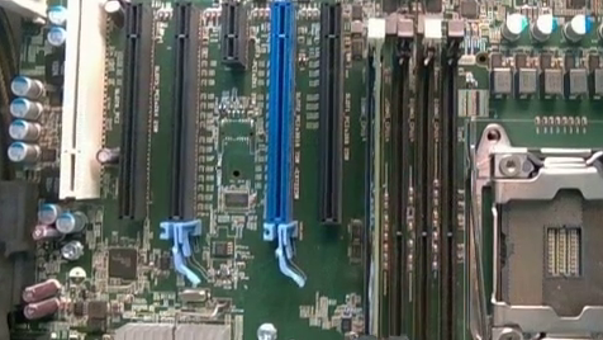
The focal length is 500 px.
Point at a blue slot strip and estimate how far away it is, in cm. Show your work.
Position in the image: (280, 114)
Edge pixels: (274, 0), (285, 275)
Span in the image = √((285 - 274)² + (275 - 0)²) = 275 px
Physical span ≈ 11.1 cm
Depth = focal length · physical span / span in the image = 500 · 11.1 / 275 = 20.2 cm
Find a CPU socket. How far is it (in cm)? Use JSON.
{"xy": [570, 246], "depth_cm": 20.5}
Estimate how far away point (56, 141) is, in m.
0.213
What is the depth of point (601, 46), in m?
0.211
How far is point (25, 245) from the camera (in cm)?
19.9
